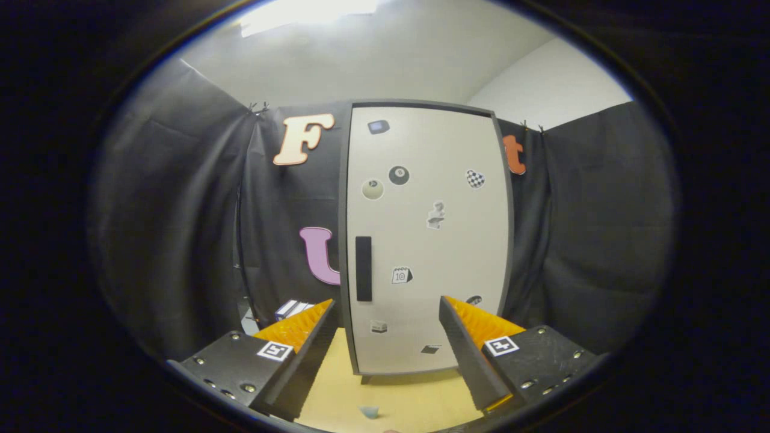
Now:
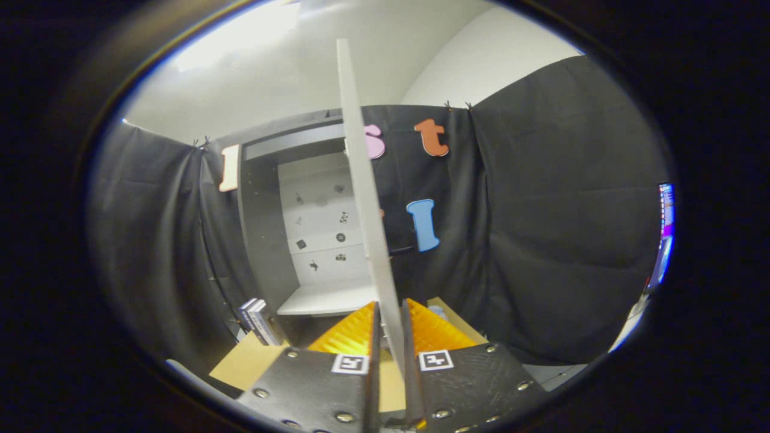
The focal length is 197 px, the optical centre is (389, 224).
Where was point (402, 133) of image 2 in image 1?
hidden
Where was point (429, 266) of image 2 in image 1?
hidden
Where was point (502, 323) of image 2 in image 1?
hidden
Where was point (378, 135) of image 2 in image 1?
hidden
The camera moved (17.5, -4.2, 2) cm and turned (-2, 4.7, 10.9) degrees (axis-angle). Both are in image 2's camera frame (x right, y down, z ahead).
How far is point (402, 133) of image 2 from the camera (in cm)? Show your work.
In image 1: hidden, so can't triangulate
Depth by eye ≈ 95.3 cm
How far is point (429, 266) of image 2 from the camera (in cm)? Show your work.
In image 1: hidden, so can't triangulate
Depth by eye ≈ 104.2 cm
